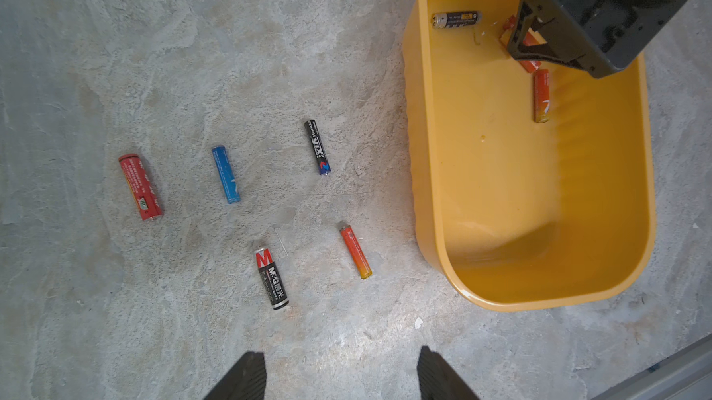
### How far is it, along the gripper's heading, from the fingertips to the shallow yellow plastic storage box at pixel <510, 207>? Roughly is fine.
~6 inches

### If you want to line up with the black battery at pixel <456, 19>, is it a left or a right move?
Right

### Left of the end effector or right of it, where's the shallow yellow plastic storage box at pixel <510, 207>?
Right

### vertical gripper-frame offset to the black battery at pixel <456, 19>? Roughly is fine.
Up: 5 inches

